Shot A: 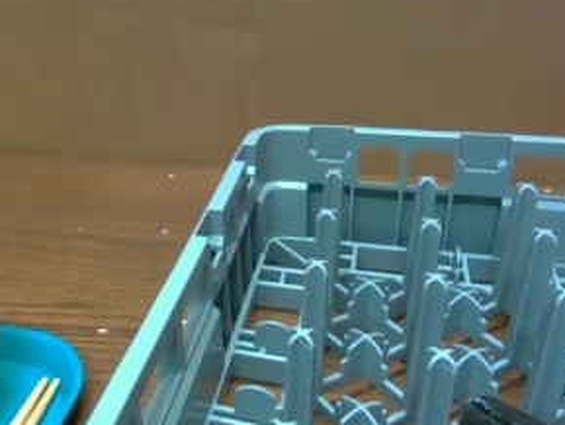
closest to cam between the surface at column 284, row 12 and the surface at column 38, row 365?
surface at column 38, row 365
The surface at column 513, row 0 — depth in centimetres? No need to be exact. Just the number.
55
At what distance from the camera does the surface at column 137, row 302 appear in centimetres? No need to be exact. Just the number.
43
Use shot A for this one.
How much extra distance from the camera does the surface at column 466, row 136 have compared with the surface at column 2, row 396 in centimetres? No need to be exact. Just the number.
10
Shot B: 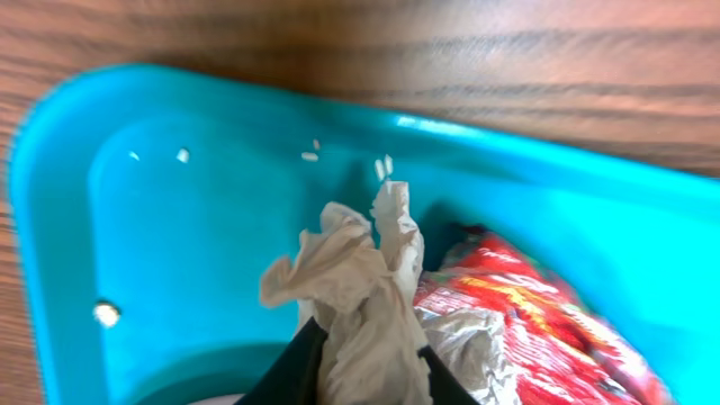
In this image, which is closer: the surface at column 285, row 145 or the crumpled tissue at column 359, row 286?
crumpled tissue at column 359, row 286
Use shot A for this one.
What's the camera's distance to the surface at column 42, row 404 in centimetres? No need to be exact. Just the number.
33
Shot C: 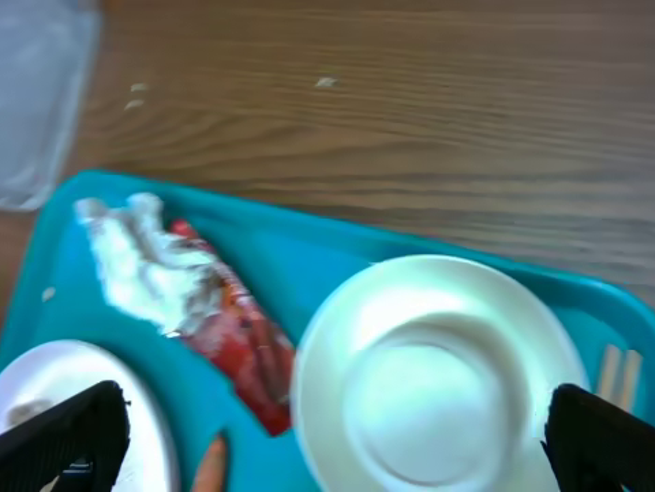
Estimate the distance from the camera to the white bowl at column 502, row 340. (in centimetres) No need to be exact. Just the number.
17
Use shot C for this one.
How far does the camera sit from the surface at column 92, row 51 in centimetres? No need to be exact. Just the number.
38
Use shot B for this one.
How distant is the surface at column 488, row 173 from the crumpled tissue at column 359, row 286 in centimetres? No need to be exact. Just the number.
6
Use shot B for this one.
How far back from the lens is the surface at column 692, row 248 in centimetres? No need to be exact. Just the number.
13
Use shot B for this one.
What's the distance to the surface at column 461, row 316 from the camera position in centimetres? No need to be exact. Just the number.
11
